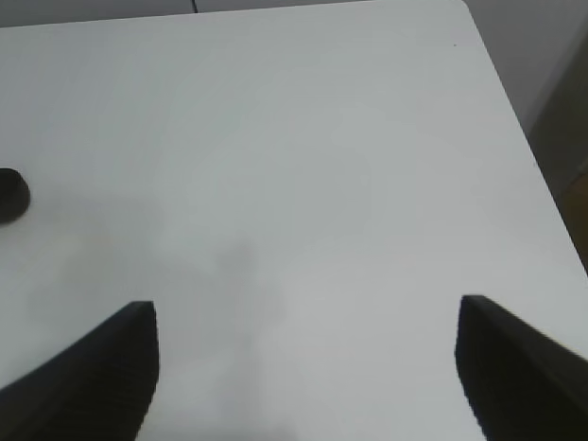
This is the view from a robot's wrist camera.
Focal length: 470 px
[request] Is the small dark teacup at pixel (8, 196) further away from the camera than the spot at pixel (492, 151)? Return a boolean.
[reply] False
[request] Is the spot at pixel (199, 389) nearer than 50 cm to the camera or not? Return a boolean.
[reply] True
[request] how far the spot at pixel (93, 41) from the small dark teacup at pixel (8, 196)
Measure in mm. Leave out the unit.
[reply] 255
